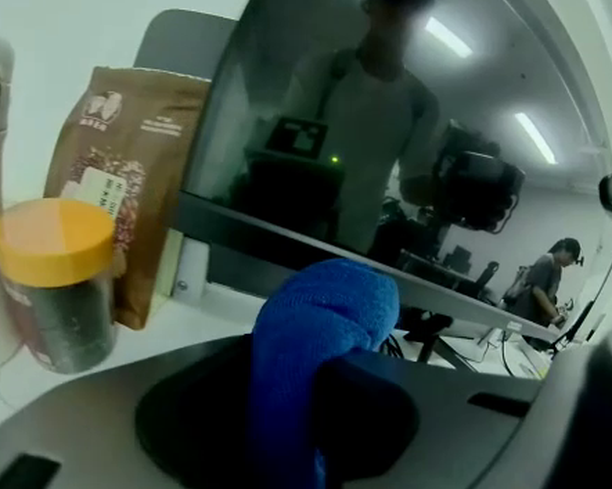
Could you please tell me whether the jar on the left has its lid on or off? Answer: The jar is closed with its lid on.
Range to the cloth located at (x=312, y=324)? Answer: about 81 mm
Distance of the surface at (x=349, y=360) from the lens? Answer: about 74 mm
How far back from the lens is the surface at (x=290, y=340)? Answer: about 78 mm
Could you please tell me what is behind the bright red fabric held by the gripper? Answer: The fabric is actually blue, and a dark, reflective screen is behind it.
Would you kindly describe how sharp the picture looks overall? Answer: Somewhat soft and slightly blurry.
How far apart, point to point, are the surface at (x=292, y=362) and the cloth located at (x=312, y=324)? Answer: about 16 mm
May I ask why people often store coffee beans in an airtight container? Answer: To keep them fresh.
